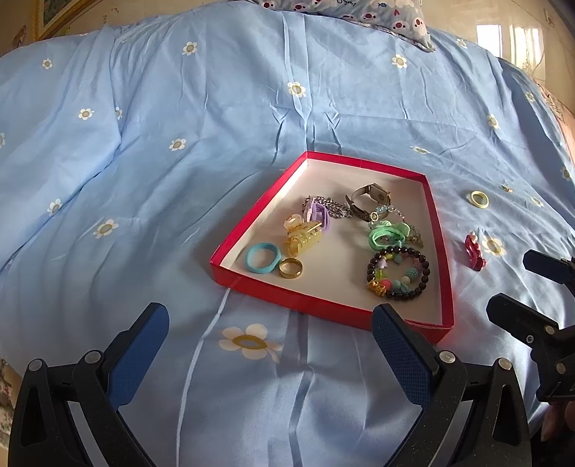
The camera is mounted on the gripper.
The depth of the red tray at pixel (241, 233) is 0.248 meters.
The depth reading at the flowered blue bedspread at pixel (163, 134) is 0.561 meters.
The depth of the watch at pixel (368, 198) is 0.333 meters.
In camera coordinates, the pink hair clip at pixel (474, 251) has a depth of 0.222 meters.
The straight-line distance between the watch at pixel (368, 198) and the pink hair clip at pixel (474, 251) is 0.169 meters.
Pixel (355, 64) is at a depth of 0.513 meters.
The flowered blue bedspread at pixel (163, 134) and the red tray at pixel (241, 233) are 0.503 meters apart.
